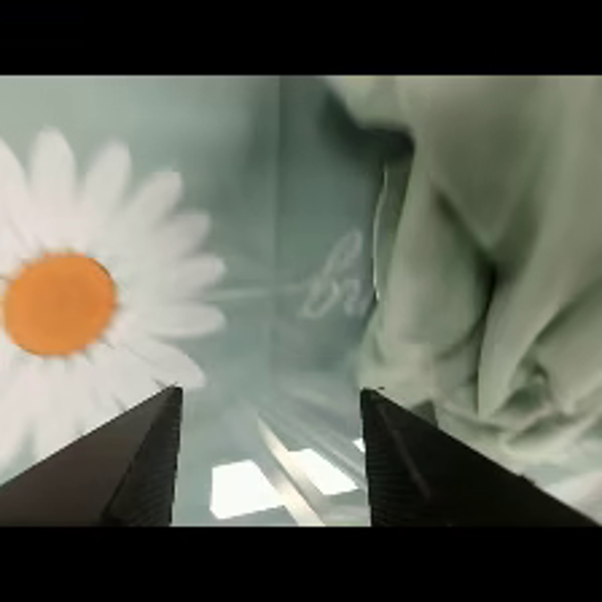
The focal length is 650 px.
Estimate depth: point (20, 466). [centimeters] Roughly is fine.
22 cm
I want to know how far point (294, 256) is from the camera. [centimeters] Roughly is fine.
26 cm
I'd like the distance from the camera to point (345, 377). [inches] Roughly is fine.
11 in
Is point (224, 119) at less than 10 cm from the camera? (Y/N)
N
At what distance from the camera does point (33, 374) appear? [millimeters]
217 mm
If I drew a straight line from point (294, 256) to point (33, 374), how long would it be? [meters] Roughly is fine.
0.11 m
